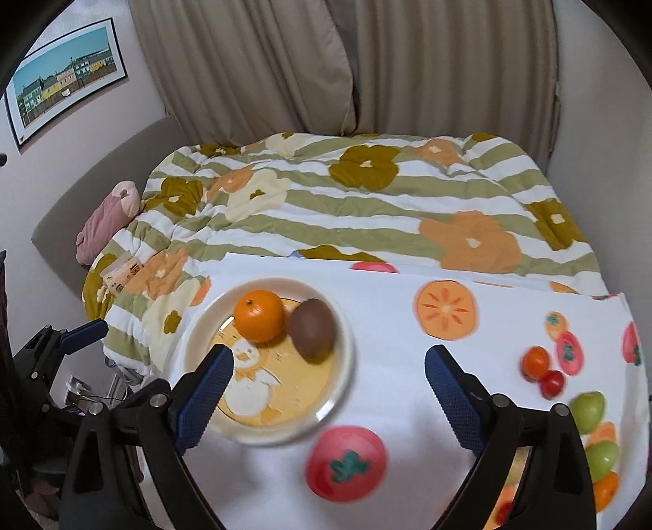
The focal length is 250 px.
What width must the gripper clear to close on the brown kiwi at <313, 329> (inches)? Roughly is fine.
That'd be about 2 in.
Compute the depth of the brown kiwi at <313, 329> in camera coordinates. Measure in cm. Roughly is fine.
25 cm.
